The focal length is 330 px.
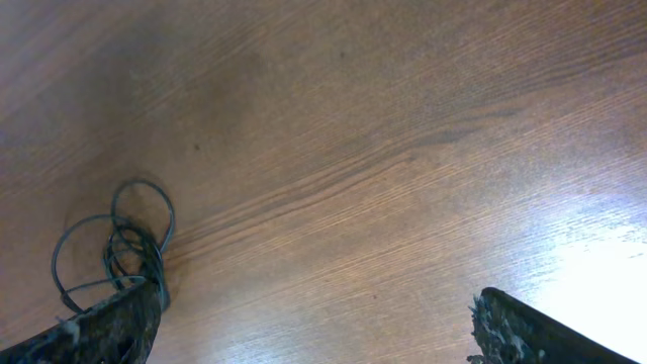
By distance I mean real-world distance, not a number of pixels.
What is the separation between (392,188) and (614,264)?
19.6 centimetres

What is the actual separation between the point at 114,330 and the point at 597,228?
0.350 m

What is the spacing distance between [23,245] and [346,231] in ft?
1.447

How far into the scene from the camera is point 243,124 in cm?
34.7

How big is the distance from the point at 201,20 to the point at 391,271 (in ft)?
1.072

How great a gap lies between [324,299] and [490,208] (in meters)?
0.187

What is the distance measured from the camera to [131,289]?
8.4 centimetres

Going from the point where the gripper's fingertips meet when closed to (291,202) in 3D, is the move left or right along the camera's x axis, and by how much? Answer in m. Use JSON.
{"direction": "left", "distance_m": 0.030}

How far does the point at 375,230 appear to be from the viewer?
12.75 inches

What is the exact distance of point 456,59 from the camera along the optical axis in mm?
292

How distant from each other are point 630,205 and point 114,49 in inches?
21.09

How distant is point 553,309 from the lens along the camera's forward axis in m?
0.292

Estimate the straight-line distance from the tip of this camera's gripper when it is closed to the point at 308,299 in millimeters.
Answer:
269

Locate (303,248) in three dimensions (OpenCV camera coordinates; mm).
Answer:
(-18, 69, 344)

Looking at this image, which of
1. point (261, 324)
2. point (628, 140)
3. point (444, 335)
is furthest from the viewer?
point (261, 324)

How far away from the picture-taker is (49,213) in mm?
423

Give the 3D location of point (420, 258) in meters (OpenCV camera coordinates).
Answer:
(0.096, 0.074, 0.316)

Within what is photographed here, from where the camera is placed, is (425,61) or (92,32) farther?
(92,32)

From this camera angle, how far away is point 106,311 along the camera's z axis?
72 millimetres

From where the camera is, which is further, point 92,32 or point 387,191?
point 92,32

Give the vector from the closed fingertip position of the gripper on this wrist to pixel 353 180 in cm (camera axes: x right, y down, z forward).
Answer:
(3.2, -3.6, 23.0)

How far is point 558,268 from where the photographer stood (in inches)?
11.35

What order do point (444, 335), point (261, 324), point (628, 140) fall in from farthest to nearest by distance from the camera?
point (261, 324), point (444, 335), point (628, 140)

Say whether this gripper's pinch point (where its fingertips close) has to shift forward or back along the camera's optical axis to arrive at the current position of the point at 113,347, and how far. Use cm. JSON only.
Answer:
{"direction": "back", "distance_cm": 1.9}

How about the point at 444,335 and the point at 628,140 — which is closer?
the point at 628,140

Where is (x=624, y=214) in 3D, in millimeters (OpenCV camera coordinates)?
(255, 28, 273)

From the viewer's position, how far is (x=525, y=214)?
0.954ft
